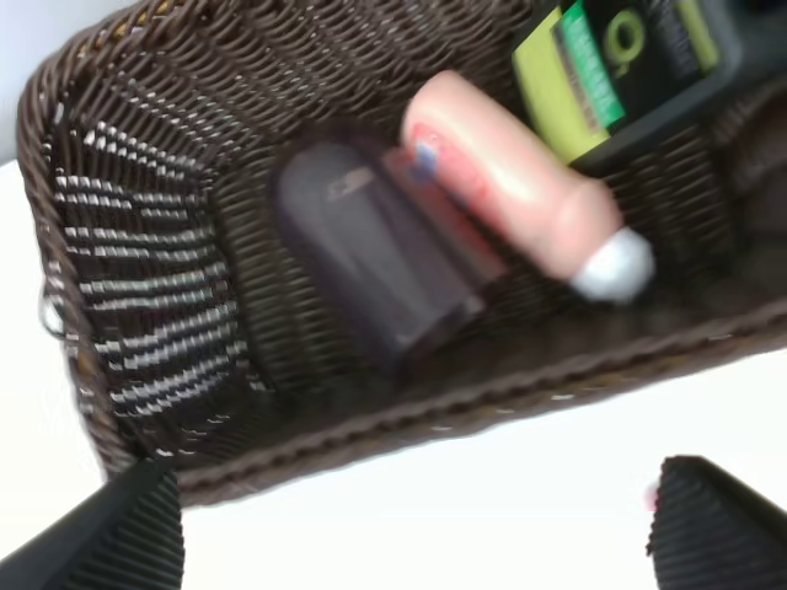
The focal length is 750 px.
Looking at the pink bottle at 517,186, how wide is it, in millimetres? Around 37 mm across.
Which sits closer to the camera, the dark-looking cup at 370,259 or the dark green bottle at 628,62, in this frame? It looks like the dark green bottle is nearer.
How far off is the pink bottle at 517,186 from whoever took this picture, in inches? I'd estimate 11.4 in.
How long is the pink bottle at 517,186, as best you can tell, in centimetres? My estimate is 12.1 cm.
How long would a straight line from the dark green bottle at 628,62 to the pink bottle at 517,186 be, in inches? About 2.4 in, straight-line.
